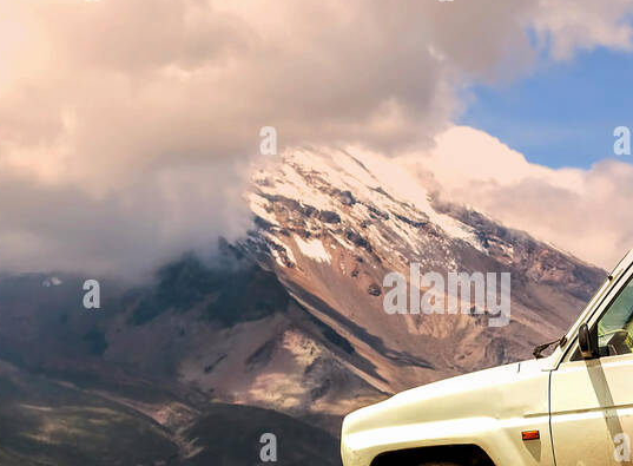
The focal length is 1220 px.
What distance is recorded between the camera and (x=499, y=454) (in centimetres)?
914

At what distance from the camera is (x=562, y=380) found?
29.7ft

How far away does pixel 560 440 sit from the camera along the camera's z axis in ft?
29.3

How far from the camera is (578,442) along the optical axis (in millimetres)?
8898

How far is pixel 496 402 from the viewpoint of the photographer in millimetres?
9252

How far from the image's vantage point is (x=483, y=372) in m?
9.89

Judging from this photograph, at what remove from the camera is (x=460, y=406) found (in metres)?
9.43
